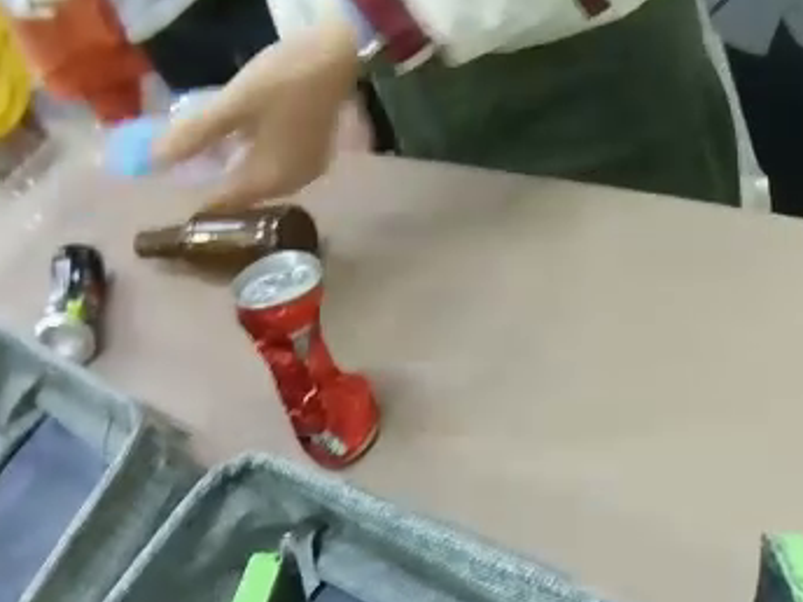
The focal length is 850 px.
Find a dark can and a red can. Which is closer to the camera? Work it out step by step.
Dark can: at (82, 302), depth ~ 67.7 cm
Red can: at (281, 290), depth ~ 44.4 cm
Comparison: 44.4 < 67.7
Answer: red can
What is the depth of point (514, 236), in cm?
60.6
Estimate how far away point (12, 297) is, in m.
0.82
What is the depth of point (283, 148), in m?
0.49
